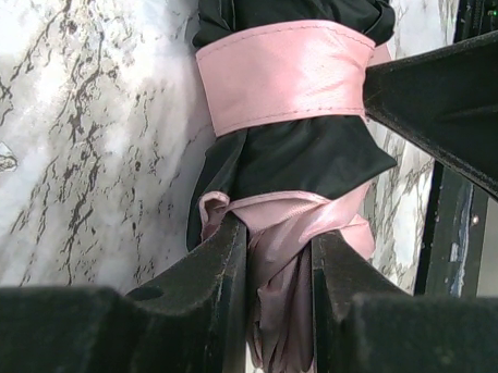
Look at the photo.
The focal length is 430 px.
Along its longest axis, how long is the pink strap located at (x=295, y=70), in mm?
54 mm.
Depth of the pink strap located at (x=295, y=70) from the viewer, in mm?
128 mm.
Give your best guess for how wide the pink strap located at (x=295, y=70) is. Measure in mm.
29 mm.
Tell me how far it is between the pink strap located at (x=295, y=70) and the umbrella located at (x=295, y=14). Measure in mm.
18 mm.
